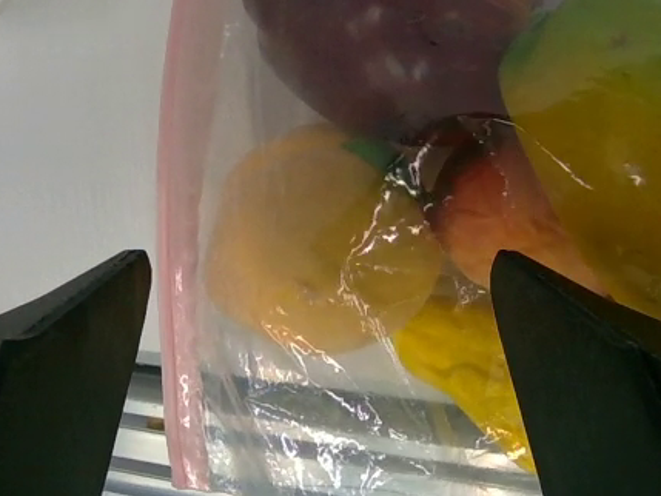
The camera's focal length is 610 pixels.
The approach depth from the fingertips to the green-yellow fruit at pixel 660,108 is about 0.9 cm.
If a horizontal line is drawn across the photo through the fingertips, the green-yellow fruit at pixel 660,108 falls above it.
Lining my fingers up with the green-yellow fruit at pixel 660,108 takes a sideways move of 7.0 cm to the right.
